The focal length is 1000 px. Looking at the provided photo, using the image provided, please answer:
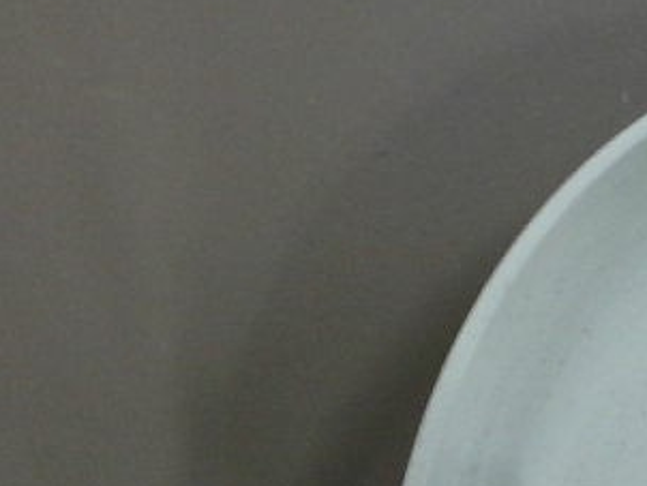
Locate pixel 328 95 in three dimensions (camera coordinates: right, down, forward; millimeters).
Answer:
(1, -26, 175)

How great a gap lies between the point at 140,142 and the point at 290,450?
5.7 centimetres

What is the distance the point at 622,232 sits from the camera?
168 millimetres

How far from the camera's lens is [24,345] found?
0.543 feet

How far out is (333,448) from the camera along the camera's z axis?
173 mm

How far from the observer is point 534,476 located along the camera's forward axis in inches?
6.66

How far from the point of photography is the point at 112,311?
0.551 ft

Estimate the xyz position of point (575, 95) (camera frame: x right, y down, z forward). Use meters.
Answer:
(0.047, -0.028, 0.183)

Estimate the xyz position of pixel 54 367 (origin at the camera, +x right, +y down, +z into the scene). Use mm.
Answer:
(-43, 19, 166)

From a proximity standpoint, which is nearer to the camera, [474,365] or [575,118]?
[474,365]

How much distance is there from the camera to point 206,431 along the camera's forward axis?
170mm

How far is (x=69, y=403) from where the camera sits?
0.166 metres

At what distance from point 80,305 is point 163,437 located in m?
0.025

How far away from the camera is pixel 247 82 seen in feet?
0.566

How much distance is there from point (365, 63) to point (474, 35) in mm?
22

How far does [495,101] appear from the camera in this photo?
0.591ft

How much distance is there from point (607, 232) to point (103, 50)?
0.296 feet

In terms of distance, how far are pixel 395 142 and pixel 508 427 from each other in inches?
2.07

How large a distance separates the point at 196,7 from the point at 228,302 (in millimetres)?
51
